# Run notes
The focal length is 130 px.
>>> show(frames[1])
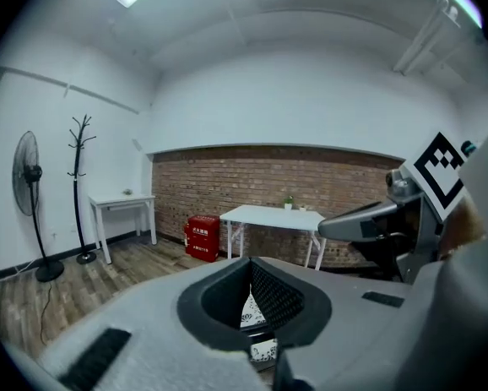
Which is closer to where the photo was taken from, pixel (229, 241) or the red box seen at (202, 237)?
The nearer one is pixel (229, 241).
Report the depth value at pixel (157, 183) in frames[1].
I'd estimate 1.94 meters.
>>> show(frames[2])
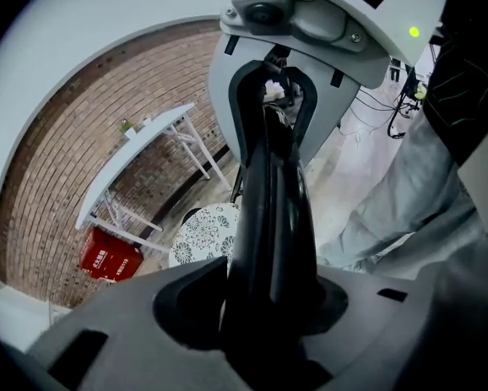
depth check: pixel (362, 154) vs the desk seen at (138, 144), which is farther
I'd go with pixel (362, 154).
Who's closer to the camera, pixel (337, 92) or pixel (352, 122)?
The closer one is pixel (337, 92).
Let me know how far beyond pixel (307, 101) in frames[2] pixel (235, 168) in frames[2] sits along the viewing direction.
Looks like 1.27 meters.
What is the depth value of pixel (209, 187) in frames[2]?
It's 1.31 meters away.
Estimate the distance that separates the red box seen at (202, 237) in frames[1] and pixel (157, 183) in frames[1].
roughly 1.30 meters
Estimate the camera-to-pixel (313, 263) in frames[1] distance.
It's roughly 1.31 meters from the lens.
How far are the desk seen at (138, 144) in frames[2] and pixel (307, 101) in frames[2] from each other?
The distance is about 0.70 meters.
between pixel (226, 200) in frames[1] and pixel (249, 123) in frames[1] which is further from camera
That would be pixel (226, 200) in frames[1].
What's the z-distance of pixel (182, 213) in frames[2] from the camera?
Around 1.22 meters.
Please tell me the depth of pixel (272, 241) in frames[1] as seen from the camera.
Somewhere near 1.44 meters.
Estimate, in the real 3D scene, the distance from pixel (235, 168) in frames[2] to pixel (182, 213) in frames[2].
They're about 0.73 meters apart.
